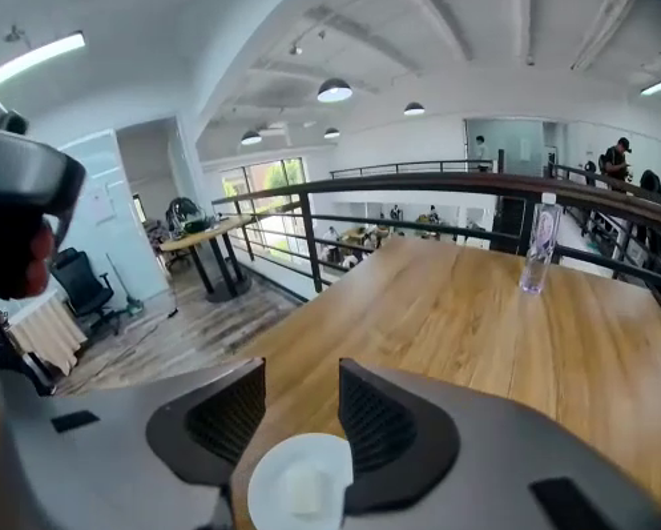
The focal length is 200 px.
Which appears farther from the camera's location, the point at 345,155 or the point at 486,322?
the point at 345,155

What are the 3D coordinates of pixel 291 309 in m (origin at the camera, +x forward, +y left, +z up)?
(1.659, 0.323, -0.380)

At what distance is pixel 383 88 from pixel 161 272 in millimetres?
6729

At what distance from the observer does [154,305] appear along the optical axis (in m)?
1.92

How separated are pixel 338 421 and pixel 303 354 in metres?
0.14

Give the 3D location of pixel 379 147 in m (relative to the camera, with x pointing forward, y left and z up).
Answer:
(5.883, -1.631, 3.722)

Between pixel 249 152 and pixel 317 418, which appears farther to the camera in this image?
pixel 249 152

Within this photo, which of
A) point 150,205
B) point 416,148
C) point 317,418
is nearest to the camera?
point 317,418

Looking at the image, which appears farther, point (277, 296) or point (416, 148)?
point (416, 148)

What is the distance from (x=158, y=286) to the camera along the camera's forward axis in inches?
86.46

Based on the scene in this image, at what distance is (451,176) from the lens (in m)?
0.69

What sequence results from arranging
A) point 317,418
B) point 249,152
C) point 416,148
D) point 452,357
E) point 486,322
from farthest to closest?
point 416,148
point 249,152
point 486,322
point 452,357
point 317,418

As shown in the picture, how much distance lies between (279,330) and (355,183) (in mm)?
841

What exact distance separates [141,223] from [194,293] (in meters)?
1.20

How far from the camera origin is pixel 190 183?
2335mm

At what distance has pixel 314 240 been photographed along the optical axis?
142.2 centimetres

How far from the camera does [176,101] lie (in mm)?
1740

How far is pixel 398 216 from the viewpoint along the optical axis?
7442 mm

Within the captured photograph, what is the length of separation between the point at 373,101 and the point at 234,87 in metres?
5.35

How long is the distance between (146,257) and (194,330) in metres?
1.50

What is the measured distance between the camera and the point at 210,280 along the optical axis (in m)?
2.32

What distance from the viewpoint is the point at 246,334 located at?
56.02 inches

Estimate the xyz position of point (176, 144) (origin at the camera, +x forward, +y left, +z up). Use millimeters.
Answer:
(2187, 2214, 1807)
